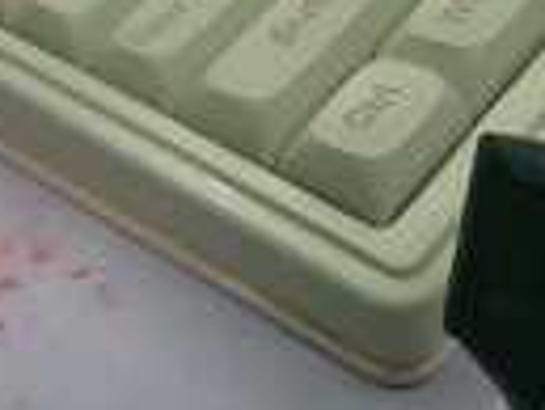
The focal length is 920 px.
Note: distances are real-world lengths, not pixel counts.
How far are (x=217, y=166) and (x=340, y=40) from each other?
26 mm

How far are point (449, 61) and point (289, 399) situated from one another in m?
0.054

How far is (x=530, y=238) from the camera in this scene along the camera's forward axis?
9.6 cm

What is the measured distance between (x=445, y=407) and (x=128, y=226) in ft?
0.190

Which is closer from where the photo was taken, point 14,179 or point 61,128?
point 61,128

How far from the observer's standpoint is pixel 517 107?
0.459ft

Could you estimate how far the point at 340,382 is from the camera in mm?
140

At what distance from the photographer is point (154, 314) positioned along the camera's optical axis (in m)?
0.150

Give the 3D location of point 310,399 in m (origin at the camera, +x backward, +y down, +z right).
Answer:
(-0.139, 0.029, 0.005)

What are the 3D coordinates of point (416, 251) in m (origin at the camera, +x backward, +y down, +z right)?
(-0.128, 0.006, 0.018)

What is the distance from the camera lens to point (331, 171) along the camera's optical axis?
5.18 inches

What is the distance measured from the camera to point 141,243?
0.516ft

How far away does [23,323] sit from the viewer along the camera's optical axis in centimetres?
15.1

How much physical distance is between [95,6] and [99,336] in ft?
0.179

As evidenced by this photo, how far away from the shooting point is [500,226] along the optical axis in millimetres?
100

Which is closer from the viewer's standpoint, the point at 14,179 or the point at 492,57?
the point at 492,57

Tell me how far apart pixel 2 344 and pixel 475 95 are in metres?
0.083

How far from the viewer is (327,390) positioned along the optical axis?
0.458 feet

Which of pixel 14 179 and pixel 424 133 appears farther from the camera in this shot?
pixel 14 179

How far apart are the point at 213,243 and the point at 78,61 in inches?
1.53

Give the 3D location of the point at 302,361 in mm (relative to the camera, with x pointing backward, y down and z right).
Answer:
(-143, 24, 4)
